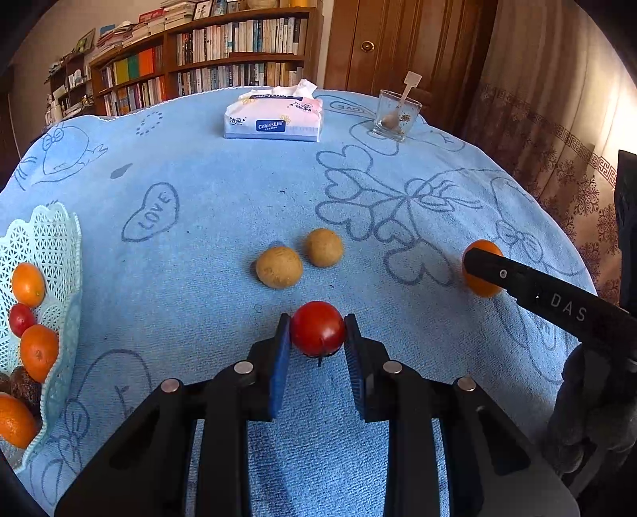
(1) What depth would a depth sensor at the camera report for the round table at x=198, y=158? Don't use digits.
Solution: Twenty-four centimetres.
(2) When you look at this photo, can you tell me which of the two, the red tomato at x=317, y=327 or the tissue pack at x=275, y=119, is positioned farther away from the camera that took it?
Solution: The tissue pack.
(3) Would you say the red tomato at x=317, y=327 is wider than 7 centimetres?
Solution: Nope.
(4) Can you tell how far the spoon at x=395, y=115 is from the camera? Don't use digits.
Solution: Thirty-two centimetres.
